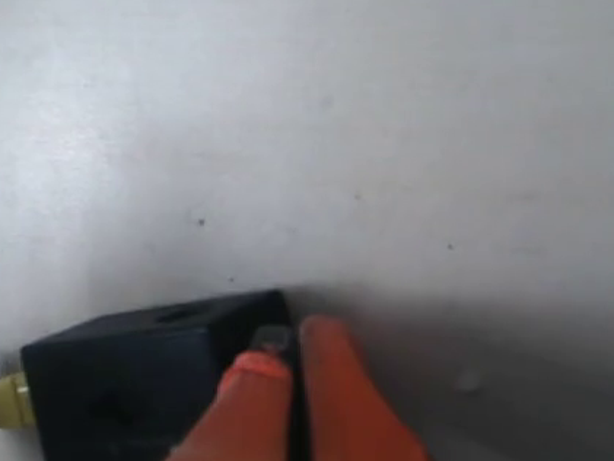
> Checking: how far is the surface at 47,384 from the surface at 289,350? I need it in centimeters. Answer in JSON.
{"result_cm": 6.0}
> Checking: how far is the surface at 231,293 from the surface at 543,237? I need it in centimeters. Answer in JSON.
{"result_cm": 6.5}
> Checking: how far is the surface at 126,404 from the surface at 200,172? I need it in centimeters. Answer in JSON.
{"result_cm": 4.8}
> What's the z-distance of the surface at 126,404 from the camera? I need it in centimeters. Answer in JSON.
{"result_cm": 13.0}
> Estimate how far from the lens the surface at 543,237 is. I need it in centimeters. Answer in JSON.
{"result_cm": 11.8}
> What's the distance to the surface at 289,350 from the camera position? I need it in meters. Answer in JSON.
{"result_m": 0.104}
